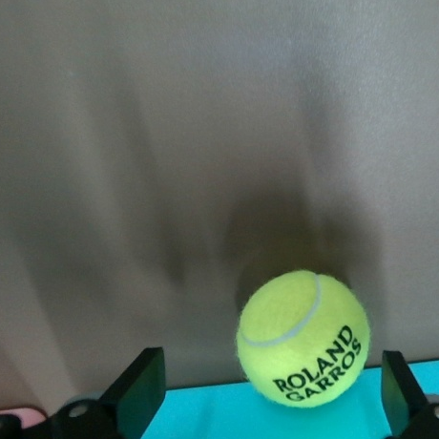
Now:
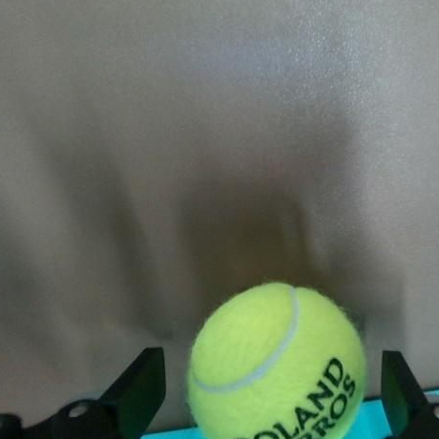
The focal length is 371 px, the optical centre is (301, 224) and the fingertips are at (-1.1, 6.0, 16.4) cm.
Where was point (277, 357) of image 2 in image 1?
[305, 323]
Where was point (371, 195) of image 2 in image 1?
[366, 188]
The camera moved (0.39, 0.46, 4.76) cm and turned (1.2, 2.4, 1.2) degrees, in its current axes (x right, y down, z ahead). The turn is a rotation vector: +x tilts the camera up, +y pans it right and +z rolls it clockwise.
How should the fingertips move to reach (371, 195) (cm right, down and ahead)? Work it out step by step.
Match in image 1: (366, 188)
Lens distortion: too large to triangulate
Estimated depth ≈ 15.9 cm
Right of the camera = (x - centre x) × depth / focal length = (371 - 301) × 15.9 / 371 = 3.0 cm
Down from the camera = (y - centre y) × depth / focal length = (195 - 224) × 15.9 / 371 = -1.2 cm
Offset = (right, down, depth) - fingertips = (3.0, -1.2, 15.9) - (-1.1, 6.0, 16.4) = (4.1, -7.2, -0.5) cm
Between the fingers? no
